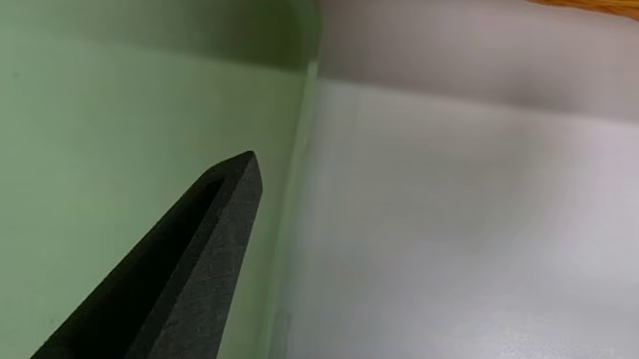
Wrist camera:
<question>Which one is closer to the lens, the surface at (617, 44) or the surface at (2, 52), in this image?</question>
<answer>surface at (617, 44)</answer>
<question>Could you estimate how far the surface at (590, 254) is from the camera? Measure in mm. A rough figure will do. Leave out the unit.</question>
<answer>213</answer>
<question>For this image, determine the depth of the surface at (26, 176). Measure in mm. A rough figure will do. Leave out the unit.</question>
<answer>247</answer>
